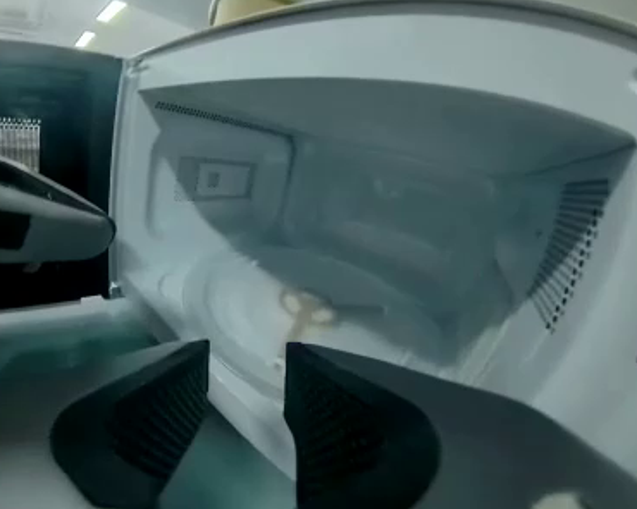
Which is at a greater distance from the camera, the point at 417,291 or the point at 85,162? The point at 417,291 sits farther back.
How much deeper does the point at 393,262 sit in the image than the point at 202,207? Something like 2.4 inches.
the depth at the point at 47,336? 6.1 inches.
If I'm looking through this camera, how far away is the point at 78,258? 3.9 inches.
